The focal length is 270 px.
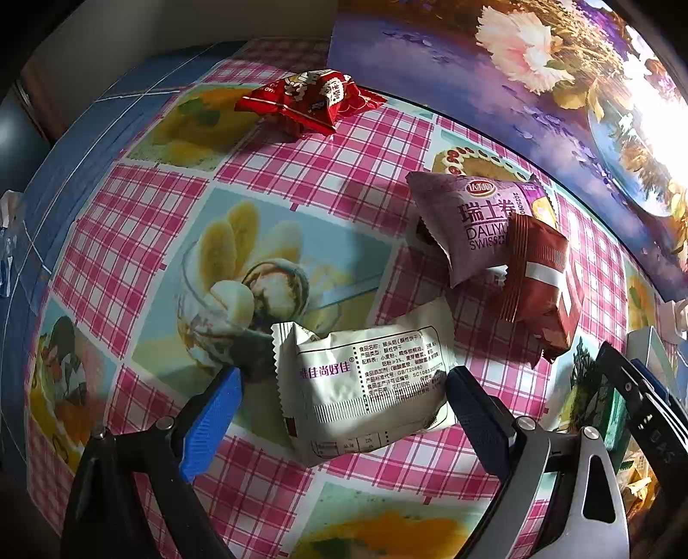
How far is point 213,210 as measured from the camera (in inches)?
5.44

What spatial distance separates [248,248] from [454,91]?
204 mm

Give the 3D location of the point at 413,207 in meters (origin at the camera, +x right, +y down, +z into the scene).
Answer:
(0.042, -0.052, 0.146)

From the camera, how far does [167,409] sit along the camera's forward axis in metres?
0.107

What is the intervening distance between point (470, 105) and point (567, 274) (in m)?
0.165

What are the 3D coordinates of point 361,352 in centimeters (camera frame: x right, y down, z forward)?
(0.8, 2.3, 10.3)

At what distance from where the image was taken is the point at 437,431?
0.114 meters

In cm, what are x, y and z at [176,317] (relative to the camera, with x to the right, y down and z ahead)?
(-8.9, 1.2, 12.0)

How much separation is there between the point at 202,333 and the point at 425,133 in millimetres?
202

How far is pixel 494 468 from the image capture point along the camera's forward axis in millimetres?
61

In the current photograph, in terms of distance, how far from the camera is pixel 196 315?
4.79 inches

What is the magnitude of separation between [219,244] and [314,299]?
6.2 centimetres

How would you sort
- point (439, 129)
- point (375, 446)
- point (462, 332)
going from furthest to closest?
point (439, 129), point (462, 332), point (375, 446)

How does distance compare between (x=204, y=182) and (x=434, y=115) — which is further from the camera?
(x=434, y=115)

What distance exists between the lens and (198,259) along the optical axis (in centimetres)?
13.0

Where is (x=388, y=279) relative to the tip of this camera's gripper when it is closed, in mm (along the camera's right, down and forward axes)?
(23, -43, 3)

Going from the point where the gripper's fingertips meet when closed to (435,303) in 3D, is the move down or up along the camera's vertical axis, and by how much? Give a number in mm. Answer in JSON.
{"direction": "up", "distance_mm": 31}

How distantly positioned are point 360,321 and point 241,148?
0.141 m

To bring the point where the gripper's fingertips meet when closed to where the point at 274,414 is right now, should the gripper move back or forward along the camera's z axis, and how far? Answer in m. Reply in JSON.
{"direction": "back", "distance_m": 0.018}

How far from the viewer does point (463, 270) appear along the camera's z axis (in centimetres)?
11.4

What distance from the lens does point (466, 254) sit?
0.367ft

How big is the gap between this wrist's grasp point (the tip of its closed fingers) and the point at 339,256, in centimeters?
5.5

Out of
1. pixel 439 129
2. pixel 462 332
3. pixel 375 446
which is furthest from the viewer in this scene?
pixel 439 129

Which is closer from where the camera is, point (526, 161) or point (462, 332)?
point (462, 332)

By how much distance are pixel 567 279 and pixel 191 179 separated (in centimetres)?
22.6

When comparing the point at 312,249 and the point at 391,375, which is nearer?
the point at 391,375

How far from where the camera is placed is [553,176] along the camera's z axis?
0.556 ft
